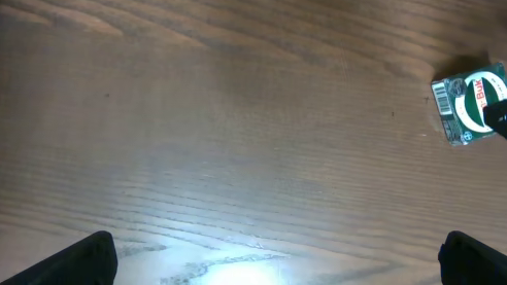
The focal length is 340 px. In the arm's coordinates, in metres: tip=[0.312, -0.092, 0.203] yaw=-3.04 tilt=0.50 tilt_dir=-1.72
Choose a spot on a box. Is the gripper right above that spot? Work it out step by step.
Box: at (474, 90)
Spot straight below the gripper: (244, 176)
Offset right in the picture ≈ 0.209 m
Offset up in the picture ≈ 0.082 m
Picture right, in the arm's axes = (cos(yaw), sin(yaw)) = (cos(-3.04), sin(-3.04)) = (-0.995, -0.101)
Picture up, in the arm's axes = (-sin(yaw), cos(yaw)) = (0.101, -0.995)
Move = offset right × picture right + offset up × picture up = 0.209 × (-0.995, -0.101) + 0.082 × (0.101, -0.995) = (-0.200, -0.103) m
Target = tip + move = (0.312, -0.092) + (-0.200, -0.103) = (0.112, -0.195) m
Length of the move = √((-0.200)² + (-0.103)²) = 0.225 m
Lined up (within 0.02 m)? 0.225 ≥ 0.02, so no
